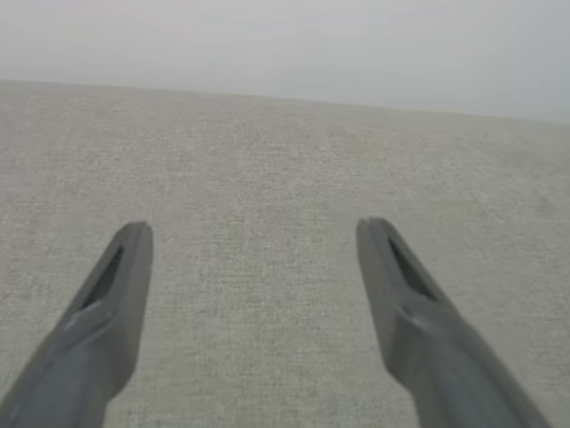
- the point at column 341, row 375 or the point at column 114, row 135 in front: the point at column 341, row 375
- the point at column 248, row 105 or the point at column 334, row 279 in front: the point at column 334, row 279
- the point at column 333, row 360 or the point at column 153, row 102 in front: the point at column 333, row 360
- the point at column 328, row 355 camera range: 0.224 metres
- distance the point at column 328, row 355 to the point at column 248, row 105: 0.216 metres
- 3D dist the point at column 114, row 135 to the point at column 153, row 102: 0.052 metres
